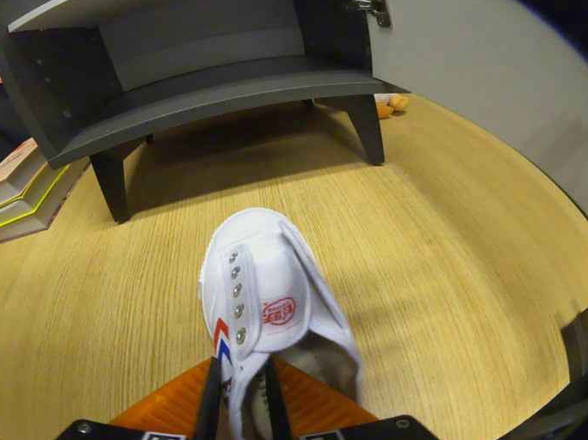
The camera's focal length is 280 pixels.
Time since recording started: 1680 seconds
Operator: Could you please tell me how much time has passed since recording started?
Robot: 1680 seconds have passed since recording started.
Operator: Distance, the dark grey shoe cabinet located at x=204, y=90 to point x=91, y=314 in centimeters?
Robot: About 26.6 cm
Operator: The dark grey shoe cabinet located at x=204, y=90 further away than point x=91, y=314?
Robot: Yes
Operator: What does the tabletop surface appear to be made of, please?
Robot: It appears to be made of light wood or a wood-effect material.
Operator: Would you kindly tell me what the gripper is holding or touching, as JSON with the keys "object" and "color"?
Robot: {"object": "shoe", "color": "white"}
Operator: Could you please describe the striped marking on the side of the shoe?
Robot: The shoe has red and blue chevron-like stripes on its side.
